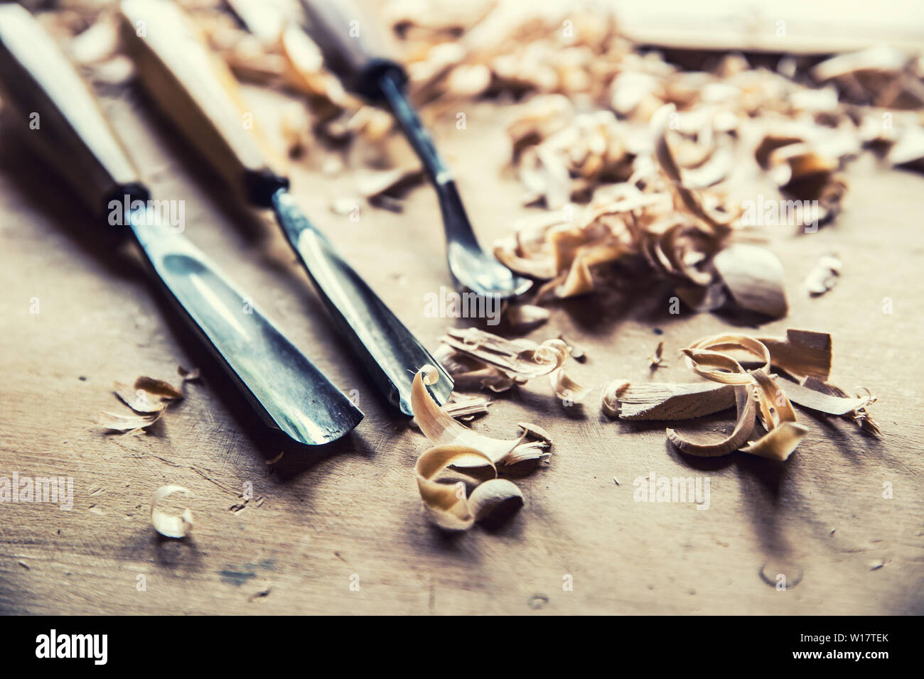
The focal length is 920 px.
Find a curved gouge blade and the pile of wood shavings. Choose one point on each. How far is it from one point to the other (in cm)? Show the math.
Curved gouge blade: at (246, 339), depth ≈ 27.2 cm
Pile of wood shavings: at (745, 393), depth ≈ 26.2 cm
Gap across the image ≈ 14.5 cm
Depth gap = 27.2 - 26.2 = 1.0 cm
Distance = sqrt(gap across the image^2 + depth gap^2) = sqrt(14.5^2 + 1.0^2) = 14.5 cm
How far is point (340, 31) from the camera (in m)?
0.378
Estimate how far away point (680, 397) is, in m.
0.262
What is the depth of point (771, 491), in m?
0.243
